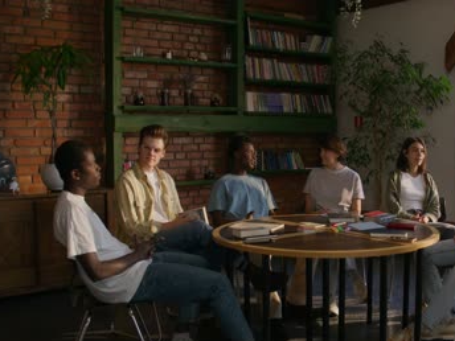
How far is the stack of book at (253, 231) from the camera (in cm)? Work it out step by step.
Edge pixels: (230, 231), (284, 224)
True size ≈ 27.7 cm
Size in the image = √((284 − 230)² + (231 − 224)²) = 54 px
Focal length ≈ 650 px
Depth = focal length × true size ÷ size in the image = 650 × 27.7 ÷ 54 = 333.4 cm
